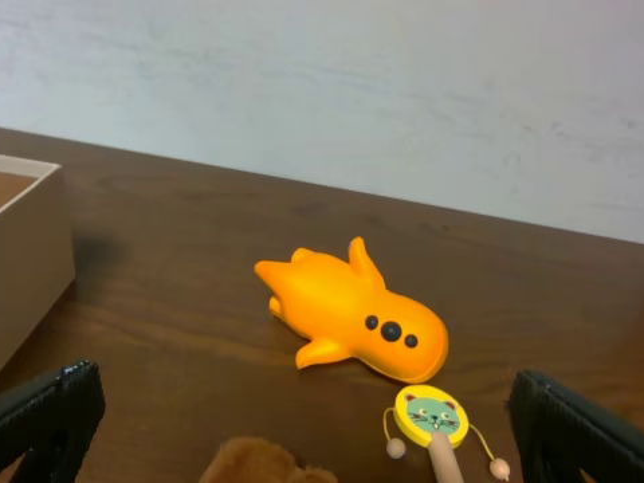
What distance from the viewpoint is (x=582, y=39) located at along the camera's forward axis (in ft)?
1.74

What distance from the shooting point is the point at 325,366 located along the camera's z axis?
331 mm

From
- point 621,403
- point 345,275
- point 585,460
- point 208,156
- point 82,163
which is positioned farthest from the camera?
point 208,156

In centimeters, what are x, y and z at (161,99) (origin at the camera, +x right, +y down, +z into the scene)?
(-21.3, -18.8, 56.6)

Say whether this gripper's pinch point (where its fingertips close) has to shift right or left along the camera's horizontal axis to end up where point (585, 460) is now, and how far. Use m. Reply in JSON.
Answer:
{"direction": "right", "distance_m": 0.049}

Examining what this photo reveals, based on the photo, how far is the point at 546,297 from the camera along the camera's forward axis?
47.7cm

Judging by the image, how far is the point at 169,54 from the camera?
0.54m

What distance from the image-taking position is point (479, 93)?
56.1 centimetres

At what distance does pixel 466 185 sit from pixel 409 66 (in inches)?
7.33

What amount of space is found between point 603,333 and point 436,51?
364 millimetres

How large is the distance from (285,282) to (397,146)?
13.25 inches

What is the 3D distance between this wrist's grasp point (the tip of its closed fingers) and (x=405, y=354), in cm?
21.2

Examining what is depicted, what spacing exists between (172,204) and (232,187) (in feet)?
0.30

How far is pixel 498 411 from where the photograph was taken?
327mm

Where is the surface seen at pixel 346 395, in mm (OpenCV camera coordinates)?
(17, 110, 313)

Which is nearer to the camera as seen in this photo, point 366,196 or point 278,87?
point 278,87

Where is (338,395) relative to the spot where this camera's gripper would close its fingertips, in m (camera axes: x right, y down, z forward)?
(0.016, 0.075, 0.217)

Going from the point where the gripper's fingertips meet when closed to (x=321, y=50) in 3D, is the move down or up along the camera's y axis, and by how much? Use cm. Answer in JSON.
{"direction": "up", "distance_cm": 27.1}

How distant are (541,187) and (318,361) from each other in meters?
0.47

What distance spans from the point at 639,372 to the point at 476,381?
16.6 cm

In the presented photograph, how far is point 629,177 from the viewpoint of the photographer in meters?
0.62

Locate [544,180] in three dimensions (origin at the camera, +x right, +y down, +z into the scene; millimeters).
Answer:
(309, -85, 620)

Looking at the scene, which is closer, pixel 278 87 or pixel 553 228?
pixel 278 87

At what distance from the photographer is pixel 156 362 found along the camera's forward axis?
0.30 m

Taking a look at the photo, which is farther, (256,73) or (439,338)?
(256,73)

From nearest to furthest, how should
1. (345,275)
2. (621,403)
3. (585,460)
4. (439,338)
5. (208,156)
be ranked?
(585,460)
(439,338)
(345,275)
(621,403)
(208,156)

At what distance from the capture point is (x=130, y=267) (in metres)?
0.39
